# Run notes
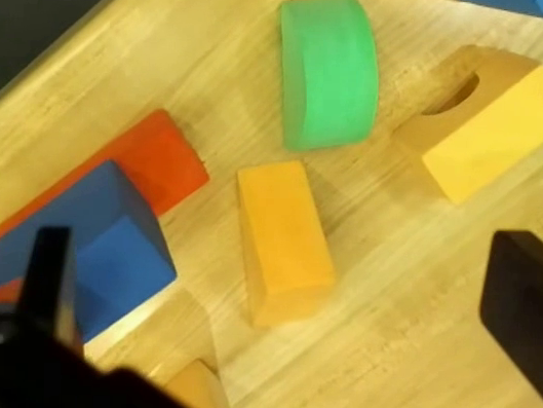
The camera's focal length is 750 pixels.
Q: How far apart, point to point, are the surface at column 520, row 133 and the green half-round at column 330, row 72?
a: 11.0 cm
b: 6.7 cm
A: a
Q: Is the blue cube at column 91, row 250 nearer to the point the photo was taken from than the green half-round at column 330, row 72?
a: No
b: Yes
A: b
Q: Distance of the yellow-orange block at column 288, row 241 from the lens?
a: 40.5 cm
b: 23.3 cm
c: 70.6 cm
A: a
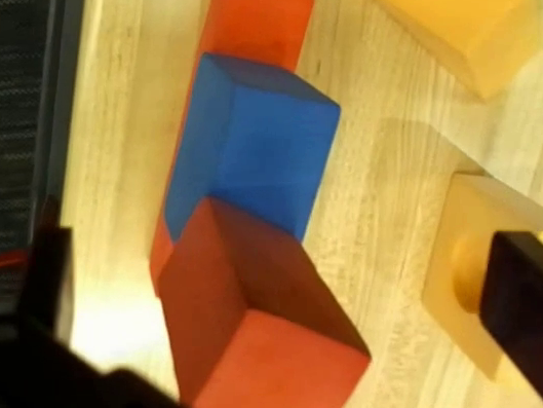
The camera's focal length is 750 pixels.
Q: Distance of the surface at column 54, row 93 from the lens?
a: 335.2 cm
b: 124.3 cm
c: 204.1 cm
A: b
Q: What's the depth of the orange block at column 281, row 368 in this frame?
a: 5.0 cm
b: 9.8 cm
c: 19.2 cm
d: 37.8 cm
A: c
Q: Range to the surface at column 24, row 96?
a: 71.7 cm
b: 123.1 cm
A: b
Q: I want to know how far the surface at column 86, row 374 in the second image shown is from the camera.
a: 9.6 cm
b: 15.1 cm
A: a
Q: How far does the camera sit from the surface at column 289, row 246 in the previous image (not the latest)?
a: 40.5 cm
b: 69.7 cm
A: a
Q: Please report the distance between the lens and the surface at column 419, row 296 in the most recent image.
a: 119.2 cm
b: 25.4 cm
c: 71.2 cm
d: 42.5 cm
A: d
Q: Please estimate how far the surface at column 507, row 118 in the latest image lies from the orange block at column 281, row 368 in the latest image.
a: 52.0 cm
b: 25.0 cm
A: b
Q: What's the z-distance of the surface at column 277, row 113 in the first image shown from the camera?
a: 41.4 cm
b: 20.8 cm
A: a
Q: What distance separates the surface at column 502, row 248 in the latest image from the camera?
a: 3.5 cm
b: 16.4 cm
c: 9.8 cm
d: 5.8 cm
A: b
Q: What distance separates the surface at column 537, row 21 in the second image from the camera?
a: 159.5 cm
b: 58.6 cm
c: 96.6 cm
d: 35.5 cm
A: d
